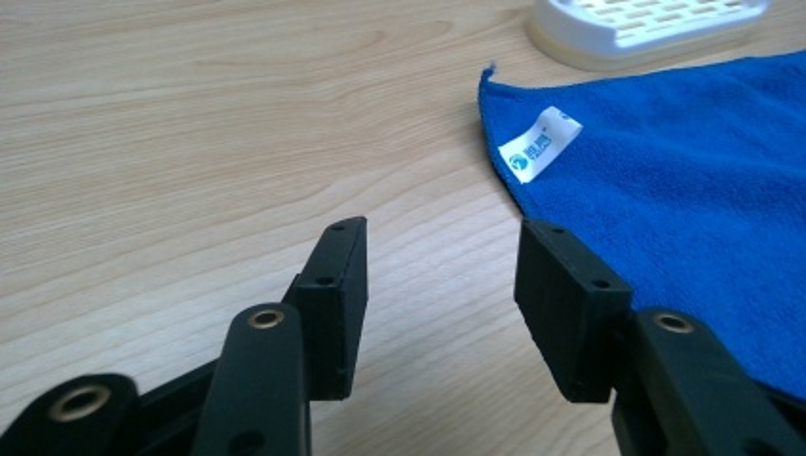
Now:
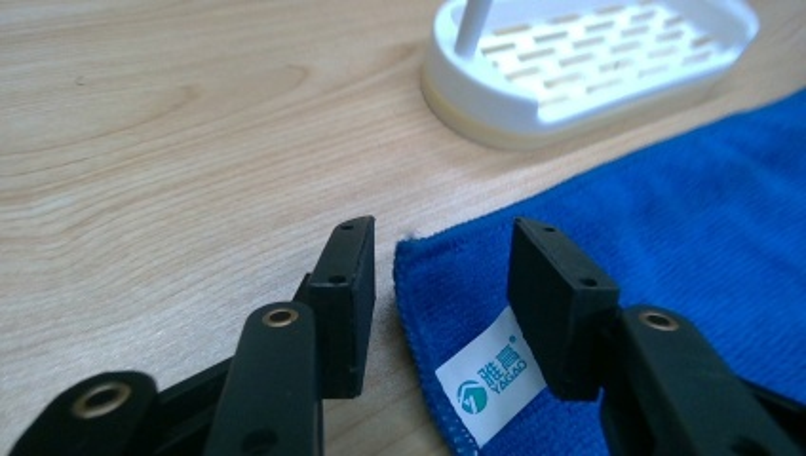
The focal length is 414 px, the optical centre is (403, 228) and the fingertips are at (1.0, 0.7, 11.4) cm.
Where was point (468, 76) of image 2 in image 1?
[563, 12]
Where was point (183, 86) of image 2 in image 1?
[375, 31]
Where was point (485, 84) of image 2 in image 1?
[576, 17]
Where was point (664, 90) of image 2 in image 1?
[707, 32]
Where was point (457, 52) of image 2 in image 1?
out of view
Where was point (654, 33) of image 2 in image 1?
out of view
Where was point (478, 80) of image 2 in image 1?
[570, 14]
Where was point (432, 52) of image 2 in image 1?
[537, 3]
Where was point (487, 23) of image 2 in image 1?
out of view
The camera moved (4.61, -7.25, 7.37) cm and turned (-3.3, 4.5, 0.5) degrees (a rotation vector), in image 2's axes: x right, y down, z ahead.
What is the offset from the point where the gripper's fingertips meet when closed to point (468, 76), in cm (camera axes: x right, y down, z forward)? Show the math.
Same point in image 1: (563, 12)
Lens distortion: small
Without the rotation = (563, 12) rotated by (3.3, -4.5, -0.5) degrees = (529, -14)
Disparity in y = -14 - 76 = -90 px
Pixels from centre = -14 - 228 = -242 px
Depth = (focal length · move down - pixels from centre · move ahead) / disparity = (414 · (-7.25) - (-242) · 7.37) / (-90) = (-3001.5 - (-1783.54)) / (-90) = -1217.96 / (-90) = 13.5 cm
Right of the camera = (x - centre x) · depth / focal length = (468 - 403) · 13.5 / 414 = 2.1 cm
Down from the camera = (y - centre y) · depth / focal length = (76 - 228) · 13.5 / 414 = -5.0 cm
From the fingertips = (right, down, depth) - fingertips = (2.1, -5.0, 13.5) - (1.0, 0.7, 11.4) = (1.1, -5.7, 2.1) cm
Between the fingers? no
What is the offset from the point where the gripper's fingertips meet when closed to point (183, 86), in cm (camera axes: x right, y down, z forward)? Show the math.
Same point in image 1: (375, 31)
Lens distortion: small
Without the rotation = (375, 31) rotated by (3.3, -4.5, -0.5) degrees = (339, -1)
Disparity in x = 339 - 183 = 156 px
Pixels from centre = 339 - 403 = -64 px
Depth = (focal length · move right - pixels from centre · move ahead) / disparity = (414 · 4.61 - (-64) · 7.37) / 156 = (1908.54 - (-471.68)) / 156 = 2380.22 / 156 = 15.3 cm
Right of the camera = (x - centre x) · depth / focal length = (183 - 403) · 15.3 / 414 = -8.1 cm
Down from the camera = (y - centre y) · depth / focal length = (86 - 228) · 15.3 / 414 = -5.2 cm
From the fingertips = (right, down, depth) - fingertips = (-8.1, -5.2, 15.3) - (1.0, 0.7, 11.4) = (-9.1, -5.9, 3.9) cm
Between the fingers? no
